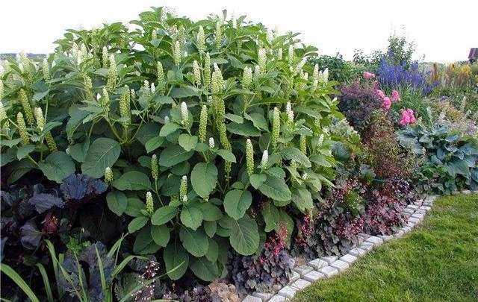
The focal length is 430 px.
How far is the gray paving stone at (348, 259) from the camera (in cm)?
362.5
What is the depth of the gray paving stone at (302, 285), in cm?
316.2
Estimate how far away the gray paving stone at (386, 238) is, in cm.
408.2
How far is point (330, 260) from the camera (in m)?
3.596
